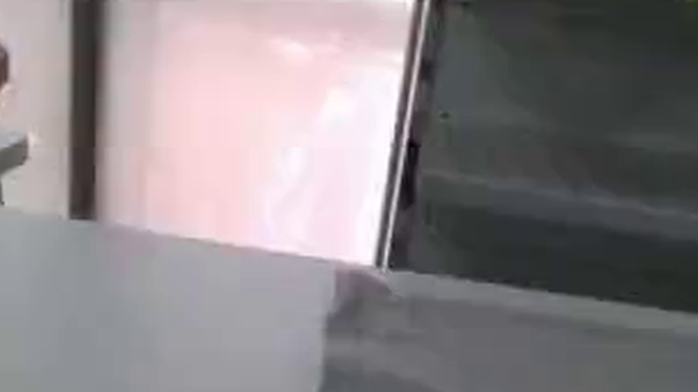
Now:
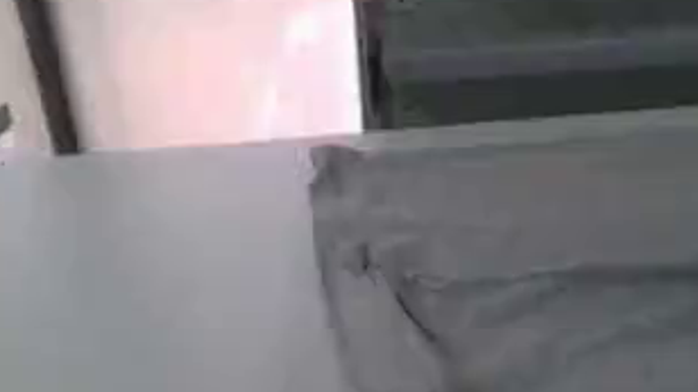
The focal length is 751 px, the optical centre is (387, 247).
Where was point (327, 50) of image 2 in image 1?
[362, 143]
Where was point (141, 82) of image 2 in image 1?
[172, 130]
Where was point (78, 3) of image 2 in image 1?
[131, 41]
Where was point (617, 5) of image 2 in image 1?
[658, 170]
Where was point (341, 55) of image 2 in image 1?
[374, 150]
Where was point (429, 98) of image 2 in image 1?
[452, 214]
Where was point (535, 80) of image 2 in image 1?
[561, 221]
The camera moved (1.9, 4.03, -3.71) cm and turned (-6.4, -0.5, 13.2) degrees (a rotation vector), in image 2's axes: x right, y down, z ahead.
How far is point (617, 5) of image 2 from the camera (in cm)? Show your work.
Same point in image 1: (658, 170)
Lens distortion: small
Without the rotation = (658, 170) rotated by (6.4, 0.5, -13.2) degrees = (636, 21)
Shift in x = 636 - 617 = 19 px
Pixels from centre = 636 - 387 = 249 px
Depth = (focal length * move right - pixels from centre * move ahead) / shift = (751 * 1.9 - 249 * (-3.71)) / 19 = (1426.9 - (-923.79)) / 19 = 2350.69 / 19 = 123.7 cm
